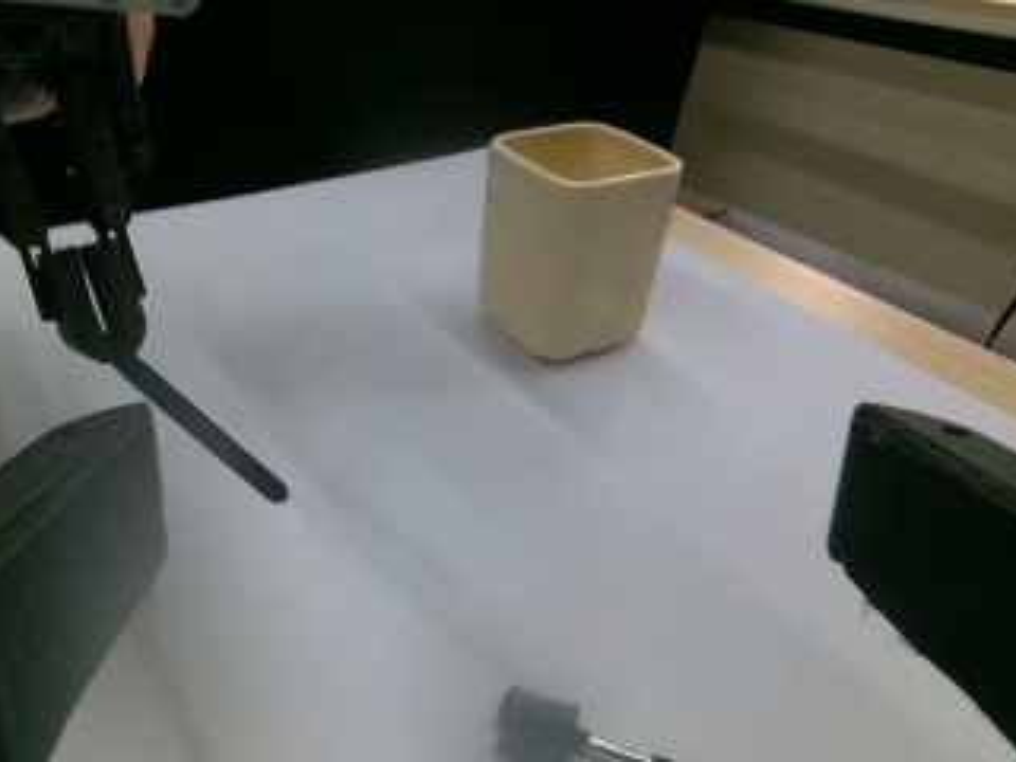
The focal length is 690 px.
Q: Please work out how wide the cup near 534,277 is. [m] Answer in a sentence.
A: In reality, the cup near 534,277 is 0.097 metres wide.
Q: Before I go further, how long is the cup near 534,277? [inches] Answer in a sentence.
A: Tip to tip, the cup near 534,277 measures about 5.5 inches.
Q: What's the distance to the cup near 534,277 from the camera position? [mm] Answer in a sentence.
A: From the viewpoint of this photo, the cup near 534,277 is 365 millimetres away.
